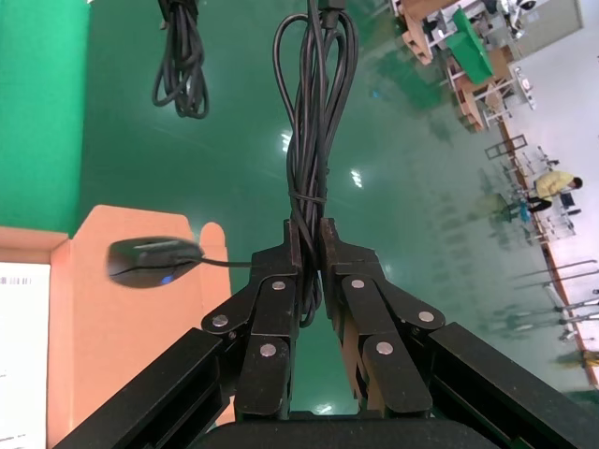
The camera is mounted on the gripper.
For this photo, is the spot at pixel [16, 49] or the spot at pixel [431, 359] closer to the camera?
spot at pixel [431, 359]
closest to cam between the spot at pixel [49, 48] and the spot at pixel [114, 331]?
spot at pixel [114, 331]
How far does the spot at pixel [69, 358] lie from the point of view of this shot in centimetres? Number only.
42.1
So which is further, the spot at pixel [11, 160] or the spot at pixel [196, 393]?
spot at pixel [11, 160]
